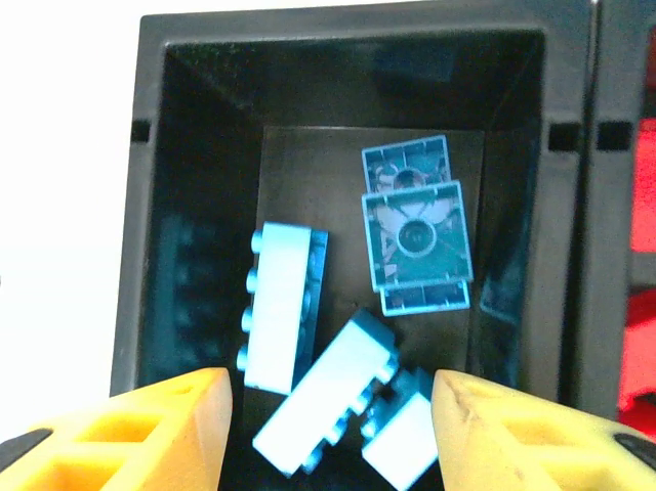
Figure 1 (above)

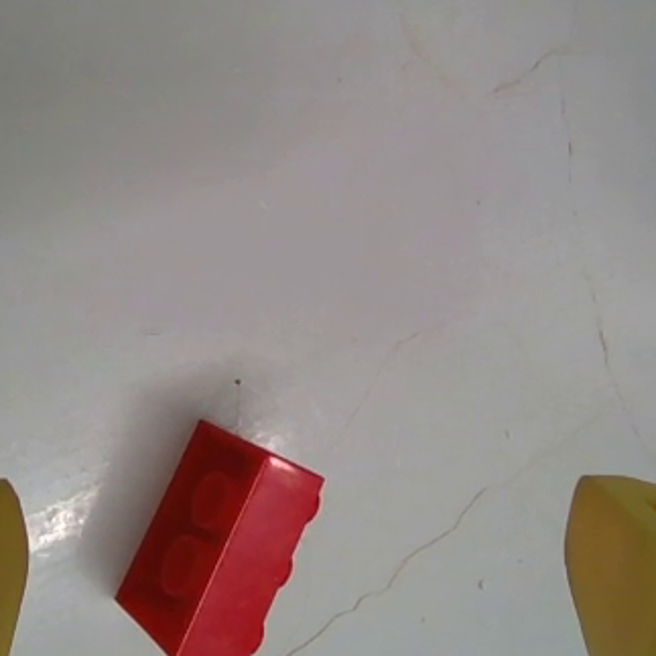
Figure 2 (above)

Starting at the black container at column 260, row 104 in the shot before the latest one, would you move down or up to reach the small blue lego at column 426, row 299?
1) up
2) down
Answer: 2
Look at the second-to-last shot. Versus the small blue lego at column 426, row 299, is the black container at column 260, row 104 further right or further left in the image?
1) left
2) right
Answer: 1
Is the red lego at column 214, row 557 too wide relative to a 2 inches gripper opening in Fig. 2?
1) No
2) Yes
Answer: 1
